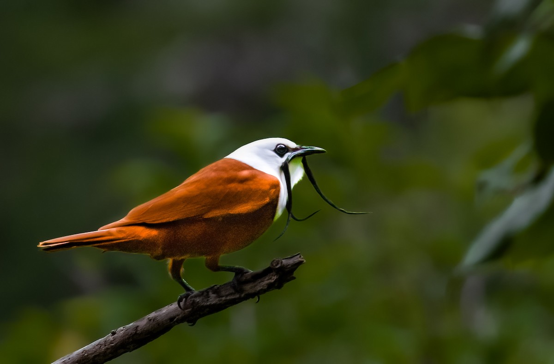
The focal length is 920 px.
Give the depth of the bird near (x=208, y=210) relative to the camera. Use meters.
0.822 m
Please verify whether the lens is less than 0.54 m from pixel (x=241, y=227). Reply YES or NO.
NO
Distance from pixel (x=216, y=239) to the bird near (x=208, y=210), in meters?
0.029 m
Distance of pixel (x=212, y=178) relative to pixel (x=190, y=312), in meters?
0.124 m
Give the depth of pixel (x=190, y=312) relative to the camera. Use meters.
0.842 m
Find the depth of pixel (x=216, y=239). Use meters.
0.810 m
camera to pixel (x=212, y=178) distance pls
Use meters.
0.848 m
